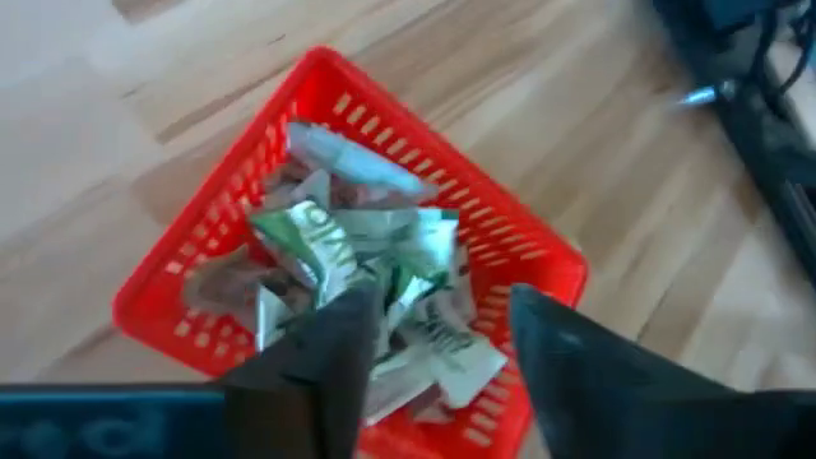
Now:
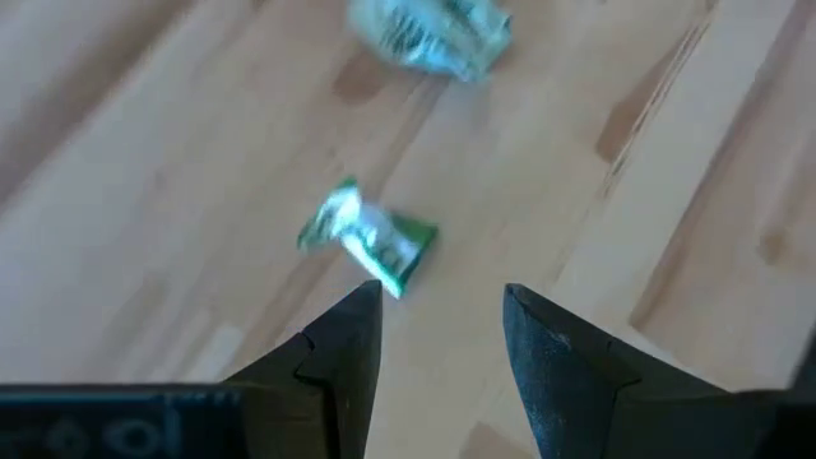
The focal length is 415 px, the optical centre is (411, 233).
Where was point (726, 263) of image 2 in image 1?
out of view
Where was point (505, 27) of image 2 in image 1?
out of view
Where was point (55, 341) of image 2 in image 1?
out of view
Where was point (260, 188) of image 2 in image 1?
out of view
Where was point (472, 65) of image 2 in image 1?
out of view
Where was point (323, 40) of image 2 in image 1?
out of view
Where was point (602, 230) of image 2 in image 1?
out of view
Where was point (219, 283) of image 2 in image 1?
out of view
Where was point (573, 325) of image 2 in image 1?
on the gripper
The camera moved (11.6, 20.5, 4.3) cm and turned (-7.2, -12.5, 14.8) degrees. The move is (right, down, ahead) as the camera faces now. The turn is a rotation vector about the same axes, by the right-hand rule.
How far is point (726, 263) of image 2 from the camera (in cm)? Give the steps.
Match in image 1: out of view, so can't triangulate
Depth by eye ≈ 20.0 cm
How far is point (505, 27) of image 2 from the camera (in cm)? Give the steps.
Match in image 1: out of view, so can't triangulate
Depth by eye ≈ 18.1 cm
